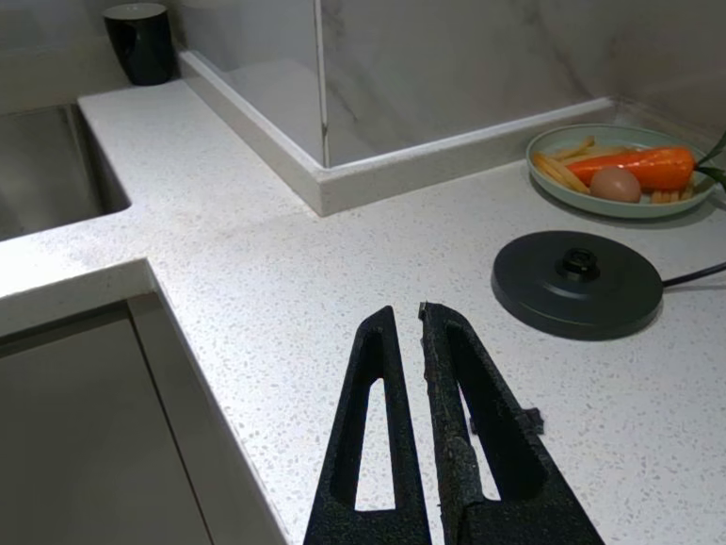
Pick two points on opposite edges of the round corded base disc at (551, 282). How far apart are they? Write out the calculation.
True size ≈ 13.7 cm
Edge pixels: (491, 274), (662, 297)
Apparent size = sqrt((662 - 491)^2 + (297 - 274)^2) = 173 px
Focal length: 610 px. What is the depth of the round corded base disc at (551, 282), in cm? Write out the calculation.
Distance from the camera = focal length * true size / apparent size = 610 * 13.7 / 173 = 48.3 cm
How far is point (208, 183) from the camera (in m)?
0.675
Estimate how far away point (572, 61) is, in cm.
68.3
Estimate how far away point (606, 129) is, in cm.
71.2
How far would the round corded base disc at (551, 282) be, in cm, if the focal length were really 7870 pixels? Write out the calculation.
Distance from the camera = focal length * true size / apparent size = 7870 * 13.7 / 173 = 623.2 cm
